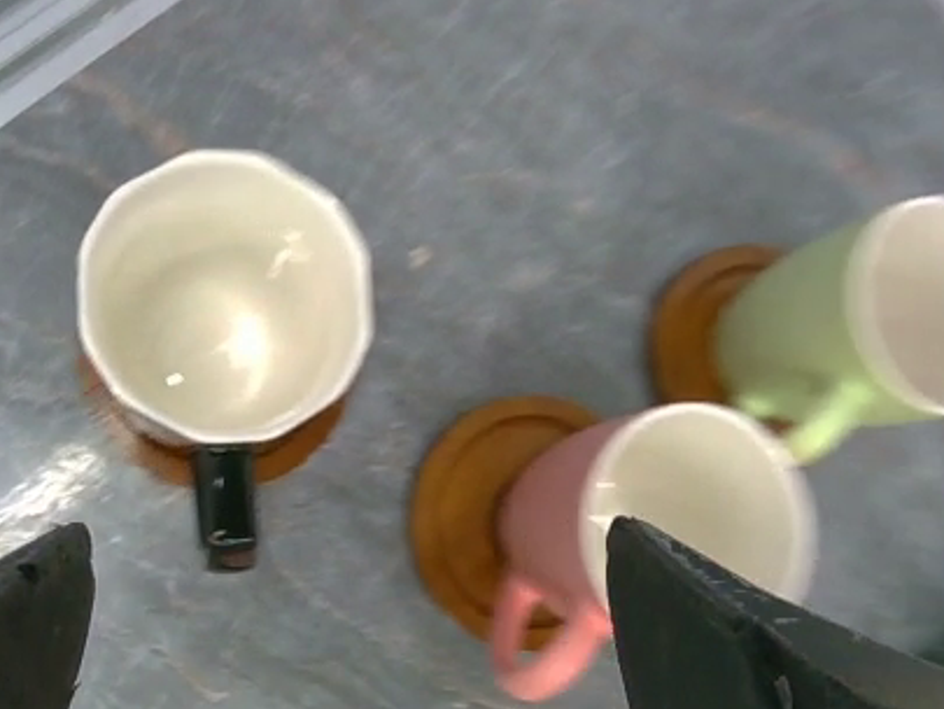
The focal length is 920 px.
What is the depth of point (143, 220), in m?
0.281
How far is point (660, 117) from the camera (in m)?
0.437
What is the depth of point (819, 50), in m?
0.469
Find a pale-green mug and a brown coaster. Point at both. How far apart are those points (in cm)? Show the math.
Pale-green mug: pixel (912, 313), depth ~ 37.9 cm
Brown coaster: pixel (497, 439), depth ~ 39.1 cm
Gap in the image plane ~ 18.0 cm
Depth gap = 39.1 - 37.9 = 1.2 cm
Straight-line distance = sqrt(gap in the image plane**2 + depth gap**2) = sqrt(18.0**2 + 1.2**2) = 18.0 cm
